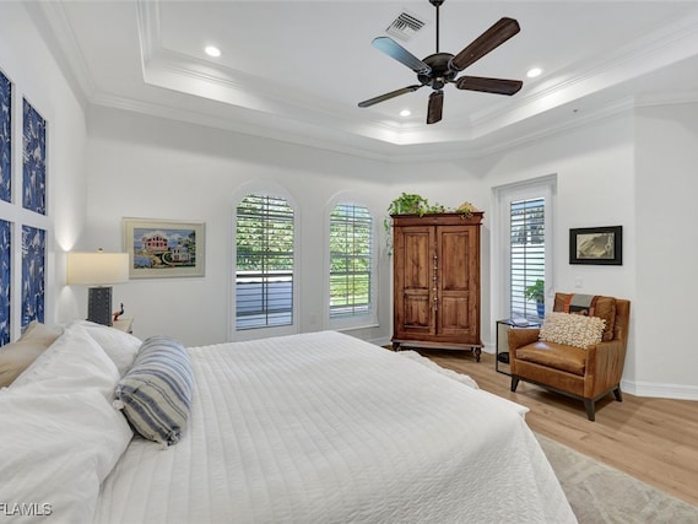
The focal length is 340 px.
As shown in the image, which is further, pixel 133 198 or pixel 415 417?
pixel 133 198

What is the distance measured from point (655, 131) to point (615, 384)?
2.46m

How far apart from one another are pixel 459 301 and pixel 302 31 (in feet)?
11.2

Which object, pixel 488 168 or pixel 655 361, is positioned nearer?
pixel 655 361

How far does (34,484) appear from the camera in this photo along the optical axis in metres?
0.78

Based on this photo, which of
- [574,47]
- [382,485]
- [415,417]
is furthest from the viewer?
[574,47]

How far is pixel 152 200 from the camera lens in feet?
11.9

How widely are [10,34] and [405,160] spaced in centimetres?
430

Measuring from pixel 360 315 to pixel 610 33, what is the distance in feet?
13.1

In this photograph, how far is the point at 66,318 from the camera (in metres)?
2.69

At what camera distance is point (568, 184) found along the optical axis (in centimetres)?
380

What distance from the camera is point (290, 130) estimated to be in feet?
13.9

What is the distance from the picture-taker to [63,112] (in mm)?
2613

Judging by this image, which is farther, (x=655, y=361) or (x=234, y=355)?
(x=655, y=361)

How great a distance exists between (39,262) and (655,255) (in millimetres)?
5014

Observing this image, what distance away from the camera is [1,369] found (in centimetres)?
121

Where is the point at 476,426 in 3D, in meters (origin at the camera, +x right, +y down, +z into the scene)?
(0.51, 0.66, 1.33)

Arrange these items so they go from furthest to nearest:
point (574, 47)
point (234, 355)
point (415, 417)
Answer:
point (574, 47), point (234, 355), point (415, 417)

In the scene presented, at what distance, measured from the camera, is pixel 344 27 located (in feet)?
8.95

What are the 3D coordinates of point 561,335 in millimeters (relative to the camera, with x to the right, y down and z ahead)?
(2031, 703, 3167)

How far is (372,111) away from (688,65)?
296cm

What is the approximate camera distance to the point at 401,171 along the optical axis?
5.21 meters

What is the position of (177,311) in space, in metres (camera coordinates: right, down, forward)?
(-1.85, 0.53, 3.73)
